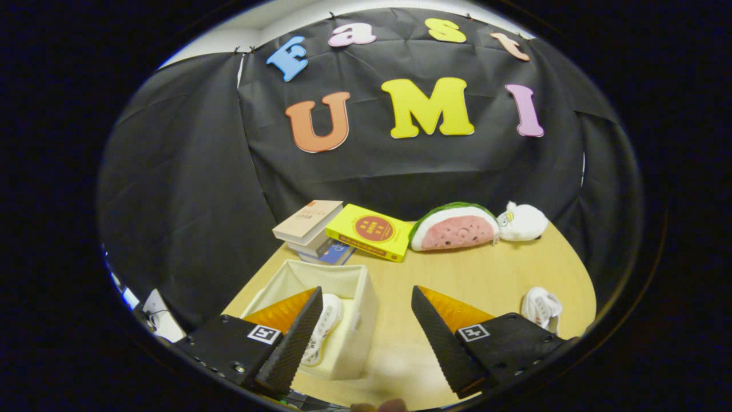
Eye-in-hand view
Measure the pale wooden table at column 486, row 274 to pixel column 367, row 298, straight line.
roughly 34.5 cm
How far does pixel column 234, row 194 lie from the point of view of this shot?
Pixel column 234, row 194 sits about 76.4 cm away.
Pick the nearer of the pale wooden table at column 486, row 274 and pixel column 264, row 91.
The nearer one is the pale wooden table at column 486, row 274.
Camera distance of pixel column 349, row 167?
Somewhere near 80.2 cm.
How far from the camera would you say pixel column 497, row 161 is?
Its depth is about 63.8 cm.
Pixel column 367, row 298 nearer to the lens than pixel column 342, row 181? (yes/no)
yes
What is the depth value of pixel column 351, row 256?
Around 60.4 cm.
